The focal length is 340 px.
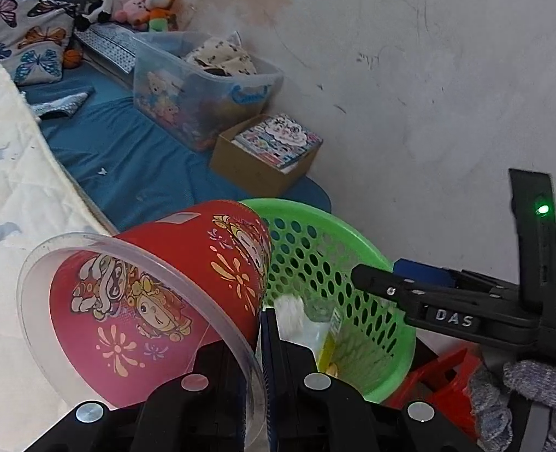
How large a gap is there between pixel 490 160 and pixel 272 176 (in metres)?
0.578

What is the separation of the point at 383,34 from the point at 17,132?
0.856m

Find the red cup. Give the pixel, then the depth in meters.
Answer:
[152, 299], 0.131 meters

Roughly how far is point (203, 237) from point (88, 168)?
78.9 centimetres

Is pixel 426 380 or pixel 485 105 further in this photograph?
pixel 426 380

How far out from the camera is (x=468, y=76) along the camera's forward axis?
0.688 m

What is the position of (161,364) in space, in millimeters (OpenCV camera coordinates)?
(-47, 57, 124)

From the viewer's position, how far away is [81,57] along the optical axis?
115.9 cm

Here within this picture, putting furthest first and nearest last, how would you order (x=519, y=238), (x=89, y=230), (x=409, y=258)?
(x=409, y=258)
(x=89, y=230)
(x=519, y=238)

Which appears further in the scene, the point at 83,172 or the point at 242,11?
the point at 242,11

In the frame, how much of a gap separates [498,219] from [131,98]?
123.2 cm

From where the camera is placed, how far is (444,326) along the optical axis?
16.6 cm

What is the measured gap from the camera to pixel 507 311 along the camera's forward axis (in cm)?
14.9

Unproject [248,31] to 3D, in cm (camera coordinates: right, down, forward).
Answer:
(-8.8, -65.4, 99.7)

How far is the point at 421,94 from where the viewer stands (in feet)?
2.564

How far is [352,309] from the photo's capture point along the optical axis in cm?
45.7

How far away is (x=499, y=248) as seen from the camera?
79.7cm

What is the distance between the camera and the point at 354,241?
17.52 inches
